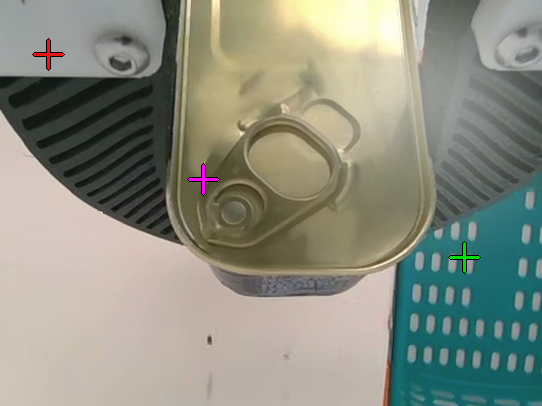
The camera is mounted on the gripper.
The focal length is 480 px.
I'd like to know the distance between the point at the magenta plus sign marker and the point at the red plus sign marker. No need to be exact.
About 0.04m
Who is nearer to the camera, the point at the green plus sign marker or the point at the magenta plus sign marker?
The point at the magenta plus sign marker
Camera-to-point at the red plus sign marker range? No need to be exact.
About 0.07m
